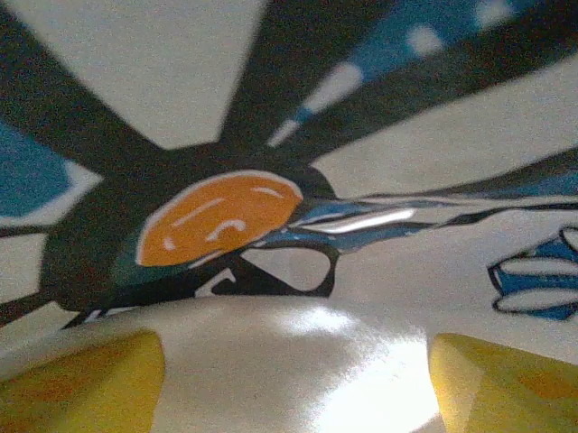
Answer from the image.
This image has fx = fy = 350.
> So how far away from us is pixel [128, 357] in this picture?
The camera sees pixel [128, 357] at a depth of 7.7 cm.
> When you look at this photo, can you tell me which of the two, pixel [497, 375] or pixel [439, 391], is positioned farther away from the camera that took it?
Given pixel [497, 375] and pixel [439, 391], the farther one from the lens is pixel [439, 391].
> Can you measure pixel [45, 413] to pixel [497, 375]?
Measured in 3D, the distance from pixel [45, 413] to pixel [497, 375] is 8.0 cm.
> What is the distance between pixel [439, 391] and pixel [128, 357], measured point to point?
Straight-line distance, pixel [439, 391] to pixel [128, 357]: 7.5 cm.
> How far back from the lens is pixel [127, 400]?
Pixel [127, 400] lies at roughly 7.6 cm from the camera.
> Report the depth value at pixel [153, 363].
The distance between the lens and pixel [153, 363] is 8.7 cm.
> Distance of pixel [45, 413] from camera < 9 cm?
Yes.
